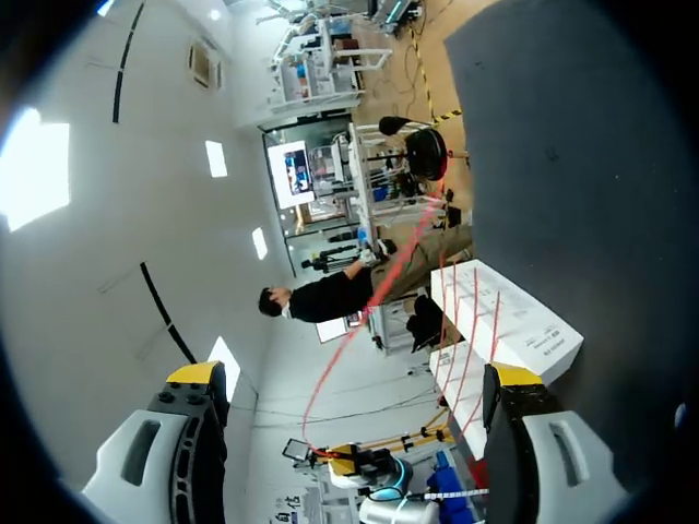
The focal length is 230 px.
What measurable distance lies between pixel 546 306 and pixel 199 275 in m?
2.88

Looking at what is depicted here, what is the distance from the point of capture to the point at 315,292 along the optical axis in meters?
1.42

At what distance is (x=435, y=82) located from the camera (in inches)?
53.69

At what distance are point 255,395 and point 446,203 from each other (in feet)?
11.38

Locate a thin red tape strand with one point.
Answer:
(377,293)

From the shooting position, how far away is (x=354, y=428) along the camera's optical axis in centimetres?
220.6

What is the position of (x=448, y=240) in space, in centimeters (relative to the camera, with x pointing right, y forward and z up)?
(61.4, 143.1, 17.6)

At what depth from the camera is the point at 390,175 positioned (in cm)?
274.4

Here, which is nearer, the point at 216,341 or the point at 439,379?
the point at 439,379

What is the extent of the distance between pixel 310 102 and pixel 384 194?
8.197ft

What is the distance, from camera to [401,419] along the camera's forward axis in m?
2.21

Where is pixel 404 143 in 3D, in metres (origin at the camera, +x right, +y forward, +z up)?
(0.588, 2.431, 1.482)

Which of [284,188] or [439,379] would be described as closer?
[439,379]

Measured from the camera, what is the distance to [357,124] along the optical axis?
4.49m

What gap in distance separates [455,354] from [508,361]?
276 mm

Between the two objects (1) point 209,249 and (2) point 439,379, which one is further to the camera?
(1) point 209,249

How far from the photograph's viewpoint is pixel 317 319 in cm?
144.5

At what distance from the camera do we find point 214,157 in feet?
9.08
